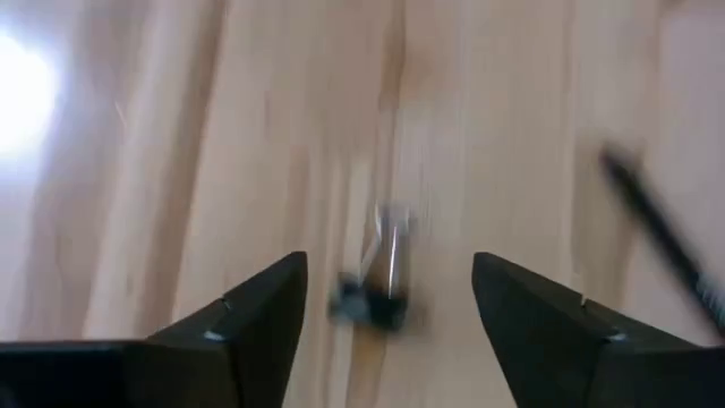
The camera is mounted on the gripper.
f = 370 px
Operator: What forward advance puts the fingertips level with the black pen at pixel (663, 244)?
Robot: Approx. 5.5 cm.
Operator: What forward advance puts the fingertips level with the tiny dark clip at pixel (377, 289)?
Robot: Approx. 5.5 cm.
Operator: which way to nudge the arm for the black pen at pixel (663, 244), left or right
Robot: Right.
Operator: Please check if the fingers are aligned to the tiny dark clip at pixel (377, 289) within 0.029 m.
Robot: No.
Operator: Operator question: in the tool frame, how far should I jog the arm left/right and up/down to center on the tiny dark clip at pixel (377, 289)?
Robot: Left by 0.4 cm, down by 4.2 cm.
